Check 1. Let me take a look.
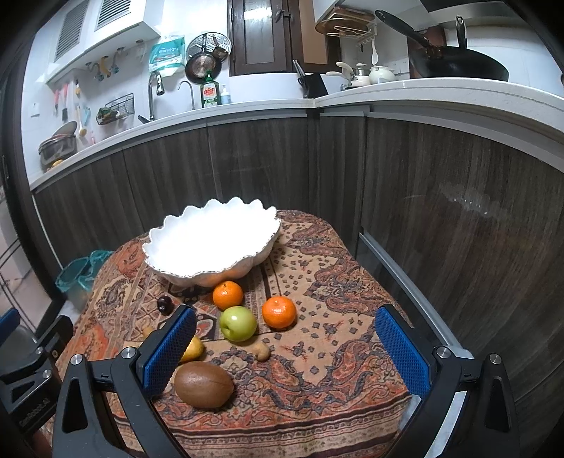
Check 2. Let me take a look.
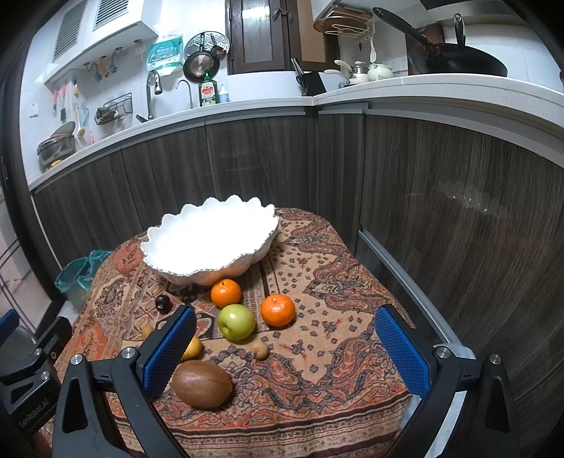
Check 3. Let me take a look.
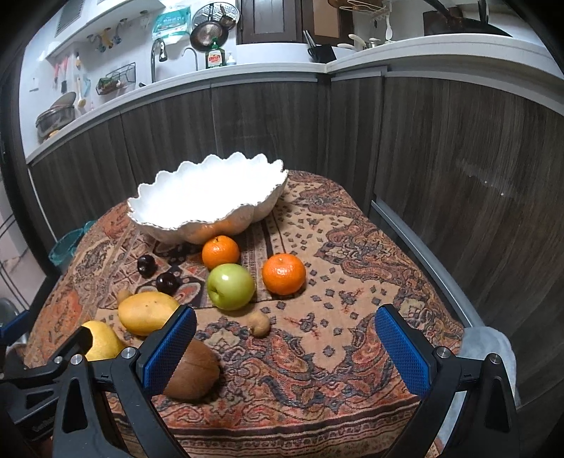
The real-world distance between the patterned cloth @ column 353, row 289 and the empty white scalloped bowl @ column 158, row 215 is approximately 34 centimeters.
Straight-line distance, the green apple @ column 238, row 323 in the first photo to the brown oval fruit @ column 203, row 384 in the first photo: 9 centimeters.
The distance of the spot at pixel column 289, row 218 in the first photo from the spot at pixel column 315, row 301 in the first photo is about 29 centimeters.
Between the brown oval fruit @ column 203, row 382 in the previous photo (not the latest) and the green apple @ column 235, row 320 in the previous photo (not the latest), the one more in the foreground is the brown oval fruit.
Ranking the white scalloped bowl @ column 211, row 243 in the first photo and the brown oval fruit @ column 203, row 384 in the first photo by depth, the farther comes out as the white scalloped bowl.
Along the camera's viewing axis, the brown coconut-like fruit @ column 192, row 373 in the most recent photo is 12 centimeters out.
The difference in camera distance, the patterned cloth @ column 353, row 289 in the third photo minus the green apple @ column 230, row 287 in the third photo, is 3 centimeters.
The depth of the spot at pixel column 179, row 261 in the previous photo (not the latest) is 40 centimeters.
